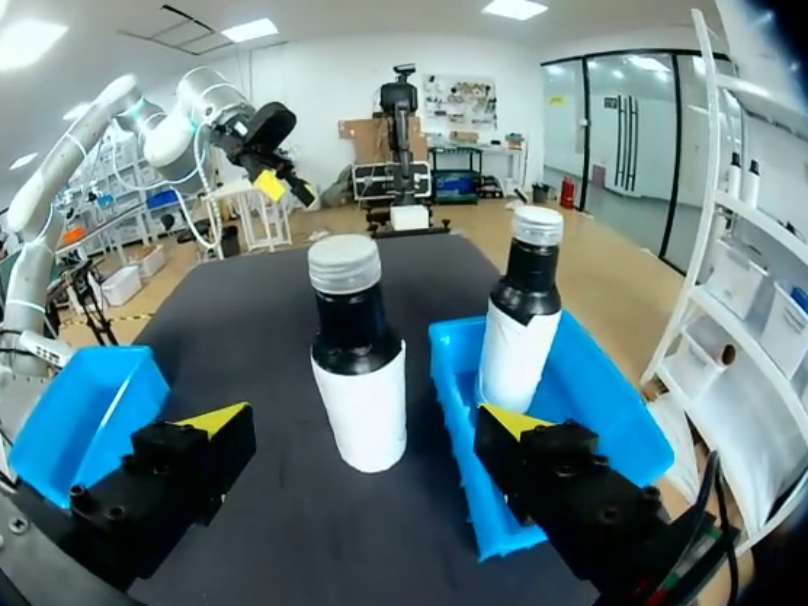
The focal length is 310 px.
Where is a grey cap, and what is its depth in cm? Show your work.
Pixel: (345, 266)
Endpoints: (310, 269), (378, 259)
Size in pixels = √((378 − 310)² + (269 − 259)²) = 69 px
Physical size ≈ 3.6 cm
Distance from the camera = focal length × physical size / size in pixels = 310 × 3.6 / 69 = 16.2 cm
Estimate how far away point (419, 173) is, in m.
3.37
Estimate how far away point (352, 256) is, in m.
0.16
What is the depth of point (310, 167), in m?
3.87
